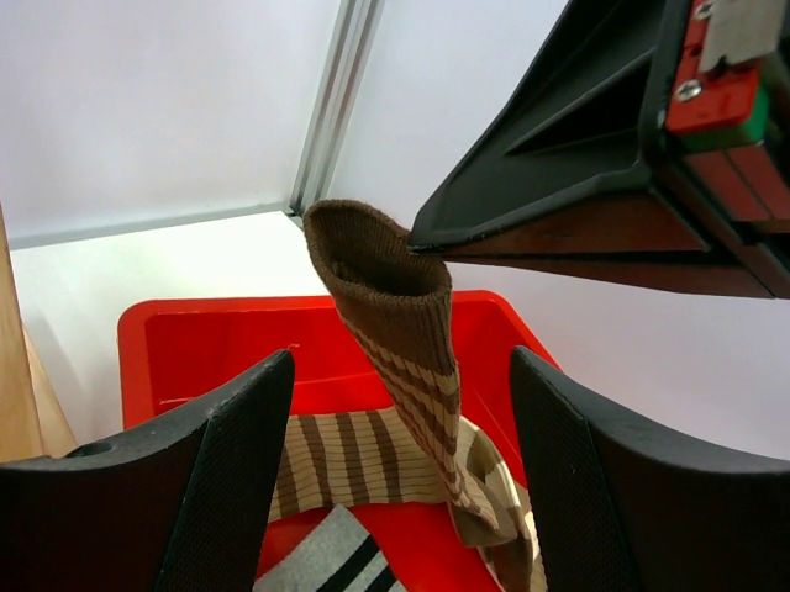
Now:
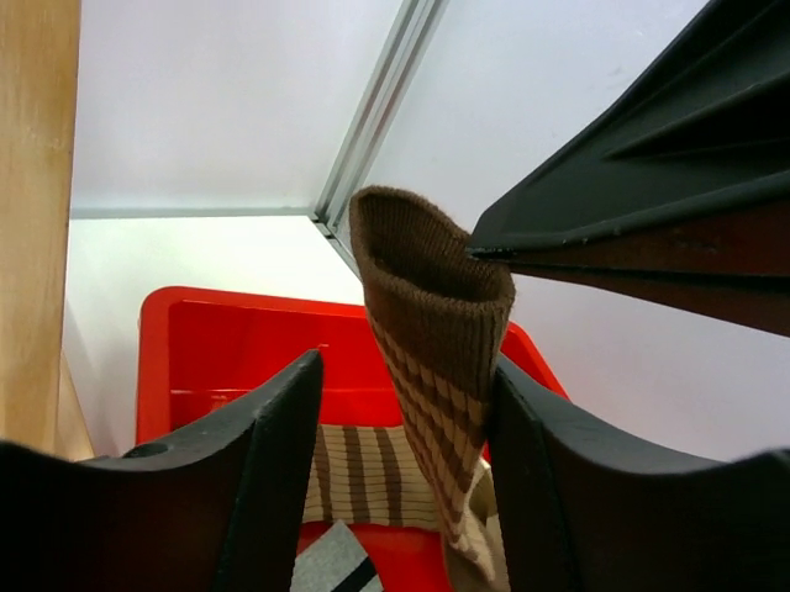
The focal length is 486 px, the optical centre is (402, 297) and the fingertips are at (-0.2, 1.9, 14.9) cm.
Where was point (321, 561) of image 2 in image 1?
[324, 545]
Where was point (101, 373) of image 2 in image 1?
[92, 393]
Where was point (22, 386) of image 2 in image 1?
[1, 419]
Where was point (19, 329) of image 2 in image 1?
out of view
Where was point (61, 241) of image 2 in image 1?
[6, 278]
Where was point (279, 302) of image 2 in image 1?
[260, 302]
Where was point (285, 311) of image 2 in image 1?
[268, 310]
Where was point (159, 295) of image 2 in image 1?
[134, 311]
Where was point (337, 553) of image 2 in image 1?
[339, 535]
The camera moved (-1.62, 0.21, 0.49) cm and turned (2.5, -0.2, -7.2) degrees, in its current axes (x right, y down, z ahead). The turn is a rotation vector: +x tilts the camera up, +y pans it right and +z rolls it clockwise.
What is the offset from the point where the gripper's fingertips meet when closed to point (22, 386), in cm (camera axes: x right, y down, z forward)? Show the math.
Match in image 1: (1, 419)
Lens distortion: small
Corrected for the turn = (1, 419) rotated by (-2.5, 0.2, 7.2) degrees = (-14, 390)
Shift in x = -14 - 22 = -36 px
Pixels from centre = -14 - 402 = -416 px
Depth = (focal length * move right - pixels from centre * move ahead) / shift = (486 * (-1.62) - (-416) * 0.49) / (-36) = (-787.32 - (-203.84)) / (-36) = -583.48 / (-36) = 16.2 cm
Right of the camera = (x - centre x) * depth / focal length = (22 - 402) * 16.2 / 486 = -12.7 cm
Down from the camera = (y - centre y) * depth / focal length = (386 - 297) * 16.2 / 486 = 3.0 cm
From the fingertips = (right, down, depth) - fingertips = (-12.7, 3.0, 16.2) - (-0.2, 1.9, 14.9) = (-12.5, 1.1, 1.3) cm
Between the fingers? no
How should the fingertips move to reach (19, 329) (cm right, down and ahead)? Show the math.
Match in image 1: out of view, so can't triangulate
Depth by eye: about 14.4 cm
Right of the camera: about -11.5 cm
Down from the camera: about 1.0 cm
From the fingertips = (right, down, depth) - fingertips = (-11.5, 1.0, 14.4) - (-0.2, 1.9, 14.9) = (-11.3, -0.9, -0.5) cm
Between the fingers? no
